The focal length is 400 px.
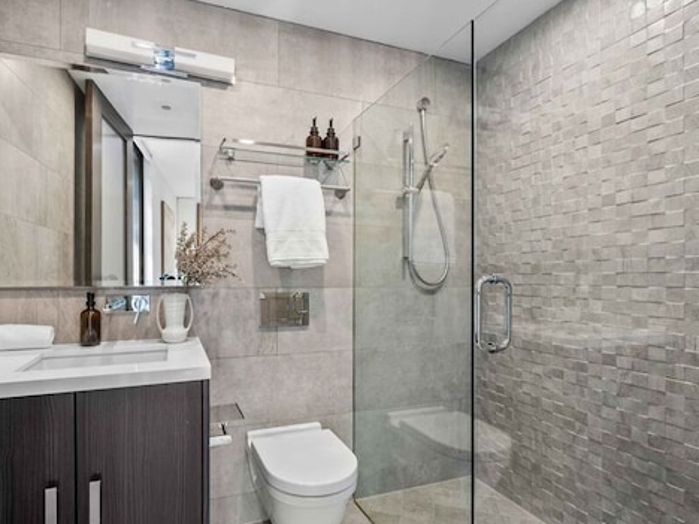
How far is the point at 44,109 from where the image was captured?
1511mm

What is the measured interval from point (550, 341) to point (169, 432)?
1.45 metres

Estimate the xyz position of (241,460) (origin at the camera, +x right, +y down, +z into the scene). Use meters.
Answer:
(-0.52, 0.94, 1.82)

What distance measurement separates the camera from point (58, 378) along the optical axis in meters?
1.05

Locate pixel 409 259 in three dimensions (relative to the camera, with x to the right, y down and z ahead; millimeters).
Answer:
(249, -10, 1774)

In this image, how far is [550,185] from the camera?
1682mm

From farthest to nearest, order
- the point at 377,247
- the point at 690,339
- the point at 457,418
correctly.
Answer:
1. the point at 377,247
2. the point at 457,418
3. the point at 690,339

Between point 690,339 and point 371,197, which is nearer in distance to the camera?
point 690,339

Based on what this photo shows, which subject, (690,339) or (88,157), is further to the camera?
(88,157)

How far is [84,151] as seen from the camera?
5.13ft

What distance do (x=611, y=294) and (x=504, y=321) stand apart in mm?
378

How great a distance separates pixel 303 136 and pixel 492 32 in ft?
2.96

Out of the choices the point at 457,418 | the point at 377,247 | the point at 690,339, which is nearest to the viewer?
the point at 690,339

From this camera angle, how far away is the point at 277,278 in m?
1.94

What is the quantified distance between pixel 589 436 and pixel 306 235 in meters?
1.34

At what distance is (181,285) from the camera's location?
1702 mm

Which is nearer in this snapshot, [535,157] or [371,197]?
[535,157]

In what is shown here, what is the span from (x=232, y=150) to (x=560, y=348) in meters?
1.63

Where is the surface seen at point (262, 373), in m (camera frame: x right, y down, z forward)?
(-0.43, 0.54, 1.87)

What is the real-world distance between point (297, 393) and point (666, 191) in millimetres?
1613

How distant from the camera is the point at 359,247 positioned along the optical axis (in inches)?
83.0

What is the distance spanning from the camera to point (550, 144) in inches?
66.4

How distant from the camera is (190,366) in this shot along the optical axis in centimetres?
123
